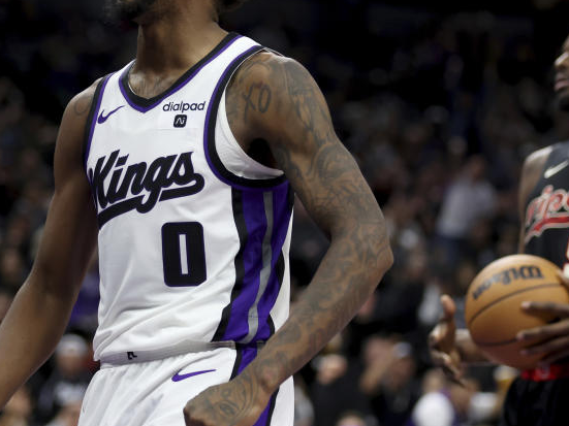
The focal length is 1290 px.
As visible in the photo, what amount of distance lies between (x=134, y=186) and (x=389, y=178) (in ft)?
42.4

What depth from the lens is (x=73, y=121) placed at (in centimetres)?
348

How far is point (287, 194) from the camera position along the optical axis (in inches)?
125

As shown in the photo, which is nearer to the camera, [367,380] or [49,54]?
[367,380]

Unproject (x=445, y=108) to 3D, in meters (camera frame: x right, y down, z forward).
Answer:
(2.32, -1.50, 18.71)

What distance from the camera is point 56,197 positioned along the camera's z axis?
11.6 ft

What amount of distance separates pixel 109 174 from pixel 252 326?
0.54 m

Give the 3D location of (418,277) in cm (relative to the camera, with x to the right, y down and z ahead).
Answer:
(139, 68, 1356)

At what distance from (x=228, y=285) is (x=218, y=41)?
2.18 feet

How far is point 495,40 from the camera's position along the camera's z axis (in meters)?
20.2

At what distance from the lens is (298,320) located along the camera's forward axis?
2.78 meters

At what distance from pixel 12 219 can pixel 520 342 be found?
30.5 ft

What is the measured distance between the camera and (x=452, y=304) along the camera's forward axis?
13.9 ft

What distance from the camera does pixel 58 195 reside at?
3.52m

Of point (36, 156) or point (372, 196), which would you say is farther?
point (36, 156)

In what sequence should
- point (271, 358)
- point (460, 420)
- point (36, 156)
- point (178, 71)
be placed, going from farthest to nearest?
point (36, 156), point (460, 420), point (178, 71), point (271, 358)

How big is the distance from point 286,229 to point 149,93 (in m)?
0.50

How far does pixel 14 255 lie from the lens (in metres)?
11.8

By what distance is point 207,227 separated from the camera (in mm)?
3044

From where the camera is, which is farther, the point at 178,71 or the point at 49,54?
the point at 49,54

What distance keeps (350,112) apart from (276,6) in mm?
3097

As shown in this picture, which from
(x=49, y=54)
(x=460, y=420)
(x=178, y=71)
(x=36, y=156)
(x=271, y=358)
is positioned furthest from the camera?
(x=49, y=54)

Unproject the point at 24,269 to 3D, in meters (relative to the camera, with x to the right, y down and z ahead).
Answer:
(-2.46, 0.54, 12.13)
